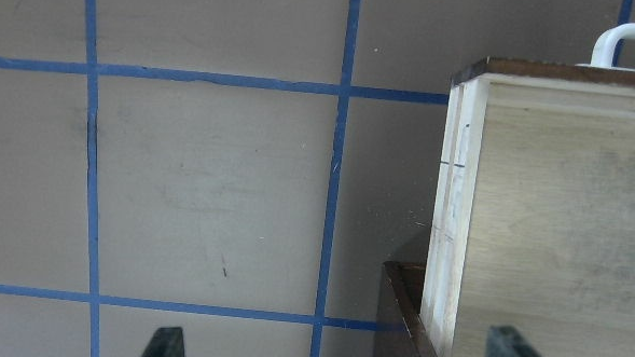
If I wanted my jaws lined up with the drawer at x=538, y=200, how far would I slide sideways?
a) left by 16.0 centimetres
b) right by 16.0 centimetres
b
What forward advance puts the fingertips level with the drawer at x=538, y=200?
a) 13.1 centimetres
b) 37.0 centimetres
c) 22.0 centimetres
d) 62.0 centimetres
c
